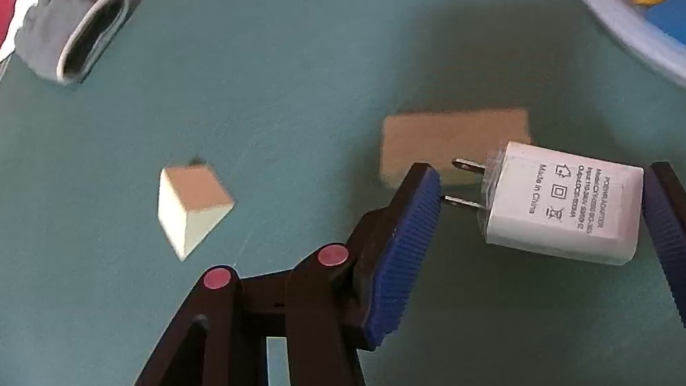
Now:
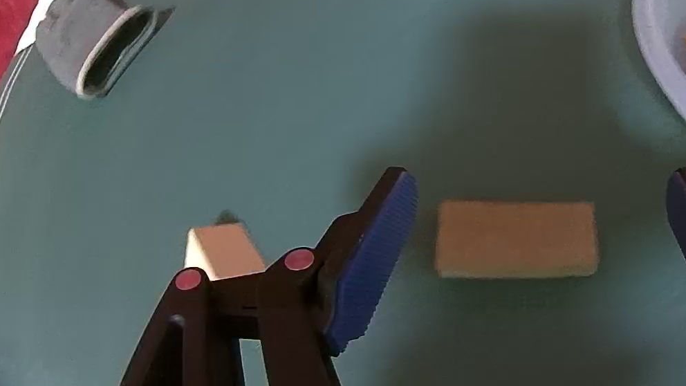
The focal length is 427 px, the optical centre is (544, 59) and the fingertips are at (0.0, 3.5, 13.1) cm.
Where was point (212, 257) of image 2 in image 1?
[183, 197]
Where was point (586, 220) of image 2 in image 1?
[523, 123]
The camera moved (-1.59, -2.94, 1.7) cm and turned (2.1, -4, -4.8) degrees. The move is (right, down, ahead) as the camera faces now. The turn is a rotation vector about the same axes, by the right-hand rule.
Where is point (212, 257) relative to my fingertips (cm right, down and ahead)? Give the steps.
Same point in image 1: (183, 197)
Lens distortion: too large to triangulate
Depth by eye: about 11.7 cm
Right of the camera: about -13.2 cm
Down from the camera: about 7.9 cm
From the fingertips = (right, down, depth) - fingertips = (-13.2, 7.9, 11.7) - (0.0, 3.5, 13.1) = (-13.2, 4.4, -1.4) cm
Would the fingertips close on that exact spot? no
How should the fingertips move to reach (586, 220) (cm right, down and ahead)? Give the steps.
Same point in image 1: (523, 123)
Lens distortion: too large to triangulate
Depth by eye: about 15.6 cm
Right of the camera: about 1.6 cm
Down from the camera: about 6.2 cm
From the fingertips = (right, down, depth) - fingertips = (1.6, 6.2, 15.6) - (0.0, 3.5, 13.1) = (1.6, 2.7, 2.5) cm
Would the fingertips close on that exact spot? no
